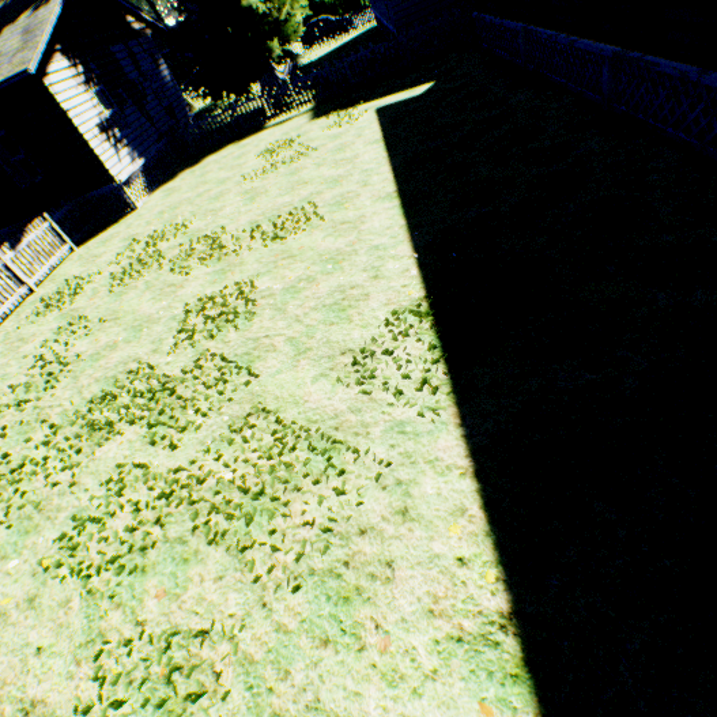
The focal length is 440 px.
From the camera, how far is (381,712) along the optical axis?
285 cm

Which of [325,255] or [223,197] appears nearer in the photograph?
[325,255]

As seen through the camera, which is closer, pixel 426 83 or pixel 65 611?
pixel 65 611

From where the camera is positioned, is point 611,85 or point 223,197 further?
point 223,197

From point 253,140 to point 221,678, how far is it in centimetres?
1855

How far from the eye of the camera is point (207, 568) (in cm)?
413

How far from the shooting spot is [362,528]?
3834mm

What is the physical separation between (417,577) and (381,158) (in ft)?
32.7

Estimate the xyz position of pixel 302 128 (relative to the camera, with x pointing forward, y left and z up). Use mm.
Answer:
(16303, 2051, 8554)

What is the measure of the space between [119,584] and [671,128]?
31.5 feet

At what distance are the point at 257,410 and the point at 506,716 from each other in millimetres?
3907

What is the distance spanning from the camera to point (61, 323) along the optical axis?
10266 millimetres

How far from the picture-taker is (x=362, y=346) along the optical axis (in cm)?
569

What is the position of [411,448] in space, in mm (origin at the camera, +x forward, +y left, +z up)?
(4253, -526, -880)

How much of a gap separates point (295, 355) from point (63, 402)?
438 cm

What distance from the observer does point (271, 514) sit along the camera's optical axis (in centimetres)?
425

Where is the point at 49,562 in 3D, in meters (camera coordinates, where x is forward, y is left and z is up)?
(4.86, 3.33, -2.21)

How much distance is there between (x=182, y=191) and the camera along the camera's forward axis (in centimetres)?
1567

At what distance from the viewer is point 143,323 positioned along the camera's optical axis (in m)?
8.67

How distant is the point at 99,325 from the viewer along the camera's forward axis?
9.35 m

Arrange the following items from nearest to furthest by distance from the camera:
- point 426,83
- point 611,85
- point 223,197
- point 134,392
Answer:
1. point 134,392
2. point 611,85
3. point 223,197
4. point 426,83

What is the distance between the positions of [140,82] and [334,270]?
57.2 feet

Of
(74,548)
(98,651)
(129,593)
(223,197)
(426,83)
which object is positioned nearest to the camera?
(98,651)
